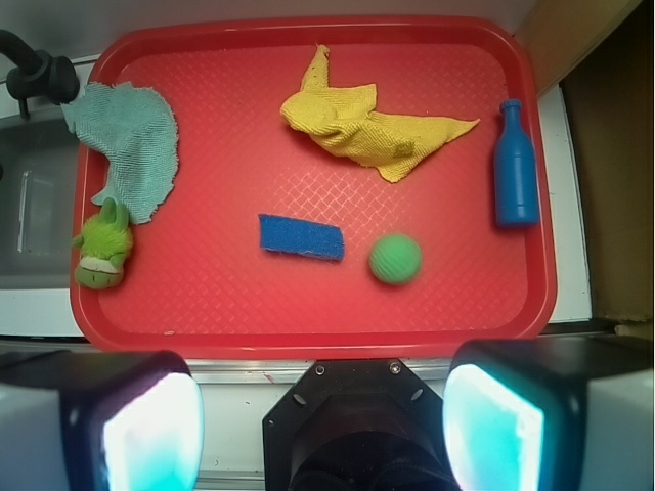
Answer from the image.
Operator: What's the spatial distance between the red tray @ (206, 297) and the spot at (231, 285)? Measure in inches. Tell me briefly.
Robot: It comes to 1.0 in.
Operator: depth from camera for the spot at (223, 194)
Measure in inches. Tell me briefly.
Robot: It's about 11.9 in away.
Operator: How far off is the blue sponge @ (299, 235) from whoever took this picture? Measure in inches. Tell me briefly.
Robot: Somewhere near 11.1 in.
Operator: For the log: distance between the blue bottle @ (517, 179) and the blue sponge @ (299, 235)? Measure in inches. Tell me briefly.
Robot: About 7.3 in apart.
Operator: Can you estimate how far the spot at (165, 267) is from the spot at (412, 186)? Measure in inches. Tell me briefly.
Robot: Just about 9.1 in.
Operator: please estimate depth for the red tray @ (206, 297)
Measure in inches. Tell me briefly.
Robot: About 11.5 in from the camera.
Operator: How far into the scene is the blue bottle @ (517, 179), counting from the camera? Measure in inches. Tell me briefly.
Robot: About 10.7 in from the camera.
